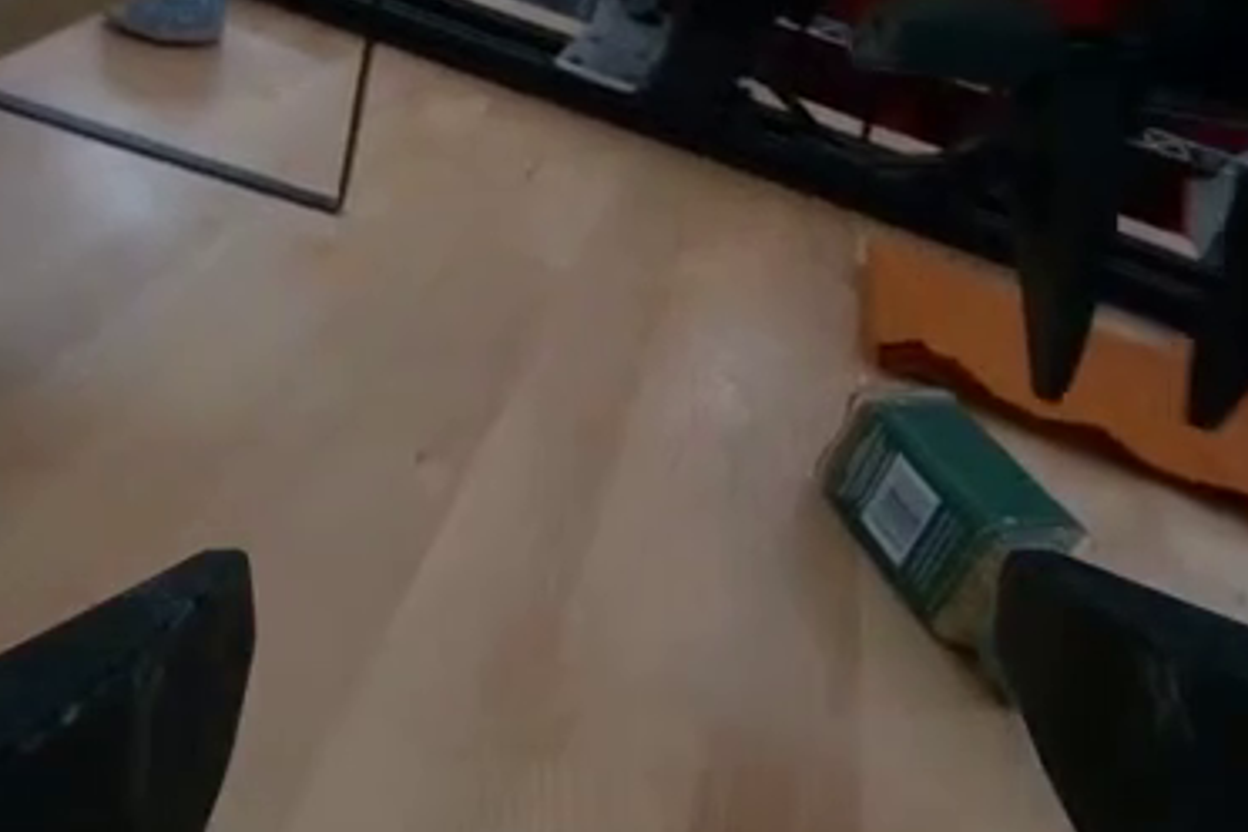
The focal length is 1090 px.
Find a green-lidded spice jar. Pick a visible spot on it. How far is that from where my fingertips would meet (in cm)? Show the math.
Where the fingertips would meet: pixel (634, 608), depth ≈ 11.0 cm
Green-lidded spice jar: pixel (941, 504), depth ≈ 34.0 cm
Ahead = object depth − fingertip depth = 34.0 − 11.0 = 23.0 cm
Right of the fingertips ≈ 11.7 cm
Down from the fingertips ≈ 0.8 cm
Straight-line distance = √(ahead² + right² + down²) = √(23.0² + 11.7² + 0.8²) = 25.8 cm
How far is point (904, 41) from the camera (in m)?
0.246
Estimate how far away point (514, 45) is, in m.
0.660
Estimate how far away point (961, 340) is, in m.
0.511
